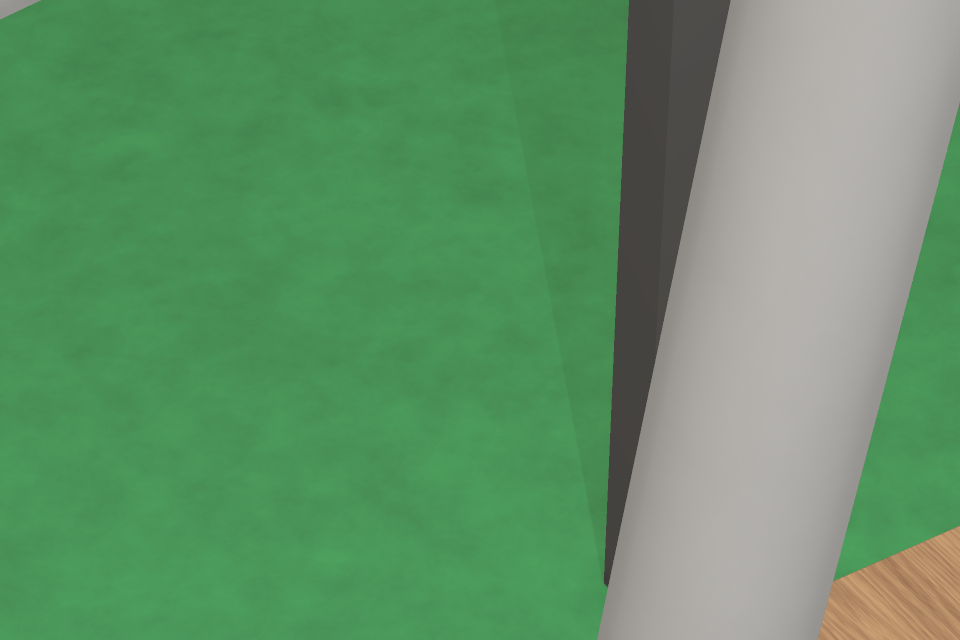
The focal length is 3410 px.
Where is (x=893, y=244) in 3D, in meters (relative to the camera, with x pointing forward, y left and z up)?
(1.116, -0.135, 0.025)

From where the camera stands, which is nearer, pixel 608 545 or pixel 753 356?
pixel 753 356

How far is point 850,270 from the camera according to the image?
3.660ft

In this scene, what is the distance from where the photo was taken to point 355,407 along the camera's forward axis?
3117 mm

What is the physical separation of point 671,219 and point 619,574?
1.403 metres

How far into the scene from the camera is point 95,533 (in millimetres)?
2980

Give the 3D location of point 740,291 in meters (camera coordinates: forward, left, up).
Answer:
(1.129, -0.086, 0.009)

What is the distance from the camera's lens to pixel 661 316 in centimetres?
268.9

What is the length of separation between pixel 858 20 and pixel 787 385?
147 mm

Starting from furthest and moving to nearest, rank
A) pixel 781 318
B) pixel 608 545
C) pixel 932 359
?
1. pixel 932 359
2. pixel 608 545
3. pixel 781 318

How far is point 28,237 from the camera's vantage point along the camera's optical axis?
3.313 metres

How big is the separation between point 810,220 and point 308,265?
7.207ft

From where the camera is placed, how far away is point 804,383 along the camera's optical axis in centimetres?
114.4

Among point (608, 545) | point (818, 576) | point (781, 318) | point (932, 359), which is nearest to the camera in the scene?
point (781, 318)

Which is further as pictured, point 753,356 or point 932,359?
point 932,359

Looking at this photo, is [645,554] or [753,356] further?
[645,554]

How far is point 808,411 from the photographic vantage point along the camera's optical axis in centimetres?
115.2

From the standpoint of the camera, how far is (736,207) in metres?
1.115

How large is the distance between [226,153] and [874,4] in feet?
7.889

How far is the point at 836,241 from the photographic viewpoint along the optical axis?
3.633ft

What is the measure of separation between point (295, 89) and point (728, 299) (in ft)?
7.897

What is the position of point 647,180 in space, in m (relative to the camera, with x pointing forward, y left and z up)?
(2.627, -0.129, 0.107)

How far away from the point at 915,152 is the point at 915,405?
2054mm
